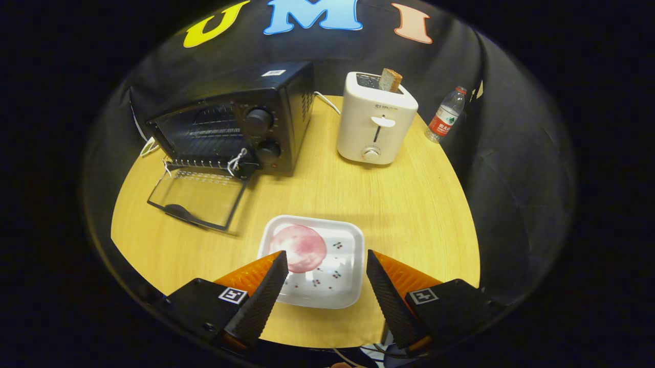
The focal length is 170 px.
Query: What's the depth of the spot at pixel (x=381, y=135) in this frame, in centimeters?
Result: Somewhere near 27.5 cm.
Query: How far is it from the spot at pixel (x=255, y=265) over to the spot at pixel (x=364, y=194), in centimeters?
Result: About 24.7 cm.
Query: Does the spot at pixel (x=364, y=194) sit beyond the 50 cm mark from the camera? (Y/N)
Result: N
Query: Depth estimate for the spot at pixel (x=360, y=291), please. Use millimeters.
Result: 195 mm, roughly.
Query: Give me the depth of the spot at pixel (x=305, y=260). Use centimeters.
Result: It's 22.4 cm away.
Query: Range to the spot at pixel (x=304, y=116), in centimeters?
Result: Maybe 30.7 cm.
